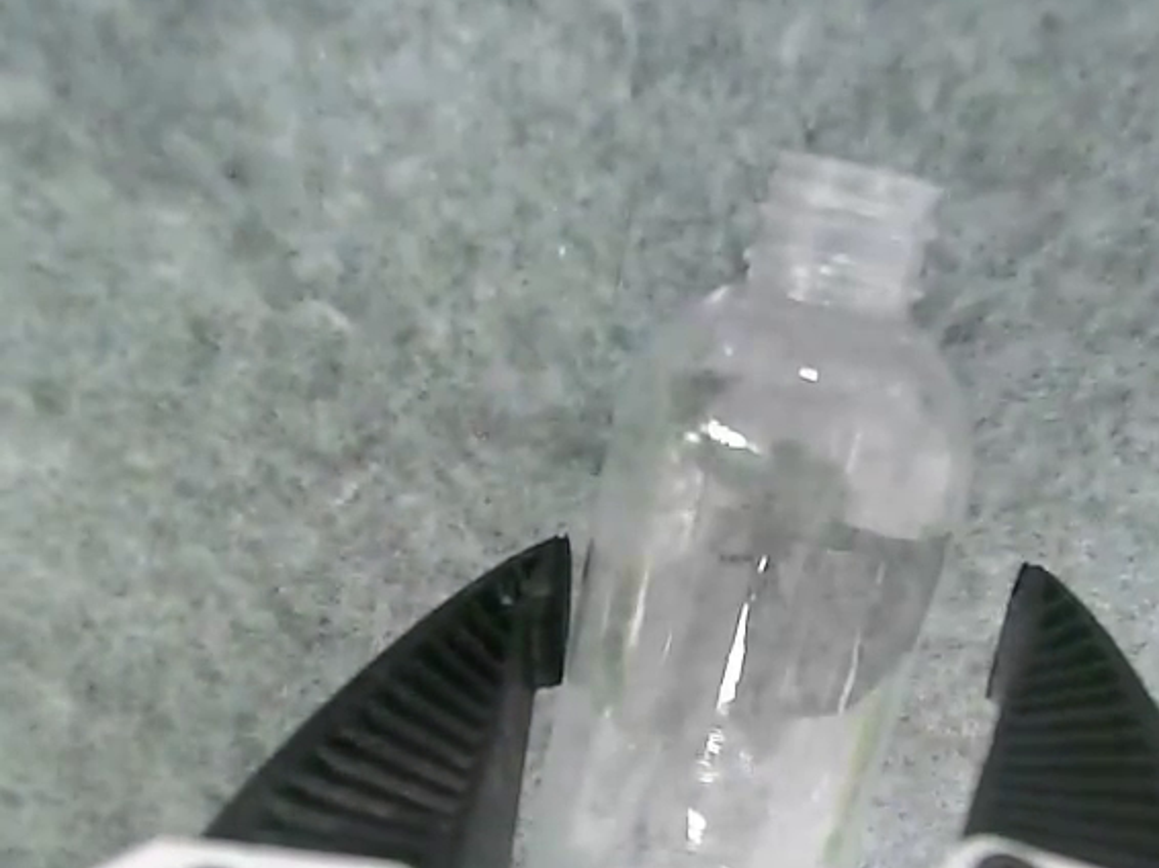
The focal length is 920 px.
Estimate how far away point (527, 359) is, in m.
0.126
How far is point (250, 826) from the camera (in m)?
0.083
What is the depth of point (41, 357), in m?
0.120
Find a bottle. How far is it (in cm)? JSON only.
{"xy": [785, 480], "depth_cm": 12.3}
